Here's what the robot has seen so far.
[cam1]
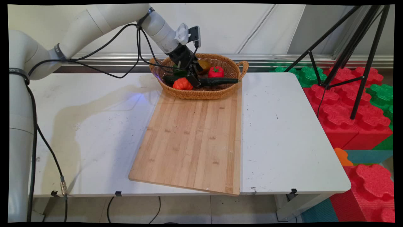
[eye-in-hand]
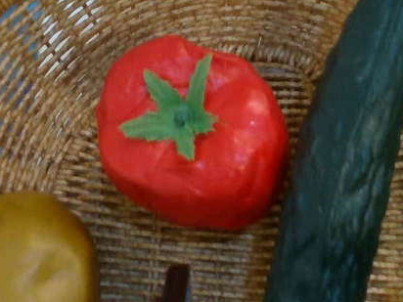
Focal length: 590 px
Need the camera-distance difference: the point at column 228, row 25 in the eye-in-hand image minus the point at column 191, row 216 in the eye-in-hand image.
It's 6.5 centimeters deeper.
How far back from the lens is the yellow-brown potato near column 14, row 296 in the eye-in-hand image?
Estimated at 21.2 centimeters.
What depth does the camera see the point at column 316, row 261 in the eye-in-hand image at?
The camera is 19.5 centimeters from the point at column 316, row 261 in the eye-in-hand image.
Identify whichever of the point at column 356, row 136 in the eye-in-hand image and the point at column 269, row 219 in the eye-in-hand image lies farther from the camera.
The farther one is the point at column 269, row 219 in the eye-in-hand image.
